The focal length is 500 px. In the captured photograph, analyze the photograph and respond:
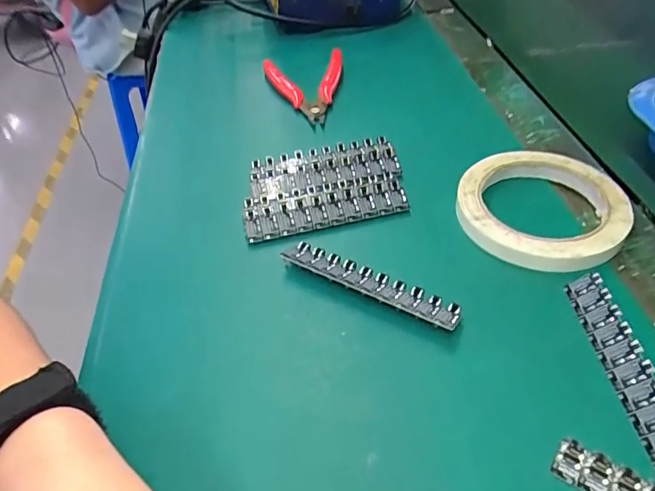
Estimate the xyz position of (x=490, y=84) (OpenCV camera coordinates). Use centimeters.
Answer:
(15.2, -15.0, 46.8)

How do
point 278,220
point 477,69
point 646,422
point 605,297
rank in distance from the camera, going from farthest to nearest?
point 477,69
point 278,220
point 605,297
point 646,422

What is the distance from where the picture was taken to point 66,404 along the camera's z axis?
186 millimetres

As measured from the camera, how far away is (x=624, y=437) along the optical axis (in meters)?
0.223

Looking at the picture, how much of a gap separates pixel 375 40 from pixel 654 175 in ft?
1.067

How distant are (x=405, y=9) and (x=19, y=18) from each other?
2.049 metres

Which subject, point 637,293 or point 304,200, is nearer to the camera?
point 637,293

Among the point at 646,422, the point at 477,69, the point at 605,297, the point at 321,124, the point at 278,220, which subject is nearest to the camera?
the point at 646,422

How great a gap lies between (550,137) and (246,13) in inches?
14.09

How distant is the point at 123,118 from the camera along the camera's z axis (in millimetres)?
1314

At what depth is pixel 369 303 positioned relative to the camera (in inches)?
11.15

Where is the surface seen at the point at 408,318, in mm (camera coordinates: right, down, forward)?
(44, 40, 274)

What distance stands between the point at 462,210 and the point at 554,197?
72mm

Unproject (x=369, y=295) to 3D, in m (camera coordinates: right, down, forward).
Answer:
(0.023, 0.028, 0.280)

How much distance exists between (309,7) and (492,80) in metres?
0.214

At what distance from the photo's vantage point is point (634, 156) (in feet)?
1.255

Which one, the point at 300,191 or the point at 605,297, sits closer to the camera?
the point at 605,297

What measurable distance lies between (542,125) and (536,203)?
0.346 feet

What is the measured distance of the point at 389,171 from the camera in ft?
1.184

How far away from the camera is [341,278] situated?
28.6cm

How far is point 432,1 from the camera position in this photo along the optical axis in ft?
2.043

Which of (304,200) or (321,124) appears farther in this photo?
(321,124)

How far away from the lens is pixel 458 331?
0.881 feet
